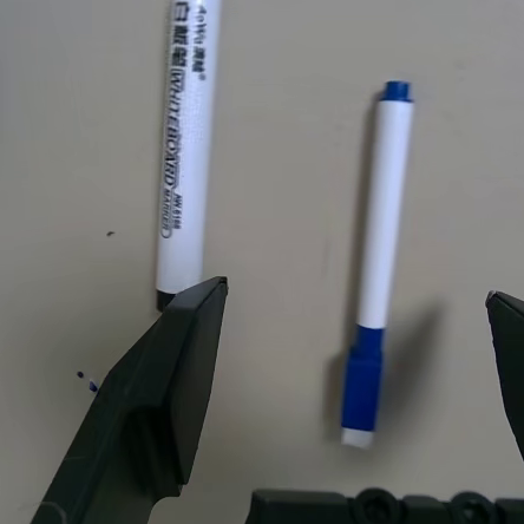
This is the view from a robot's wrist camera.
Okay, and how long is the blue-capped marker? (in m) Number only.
0.114

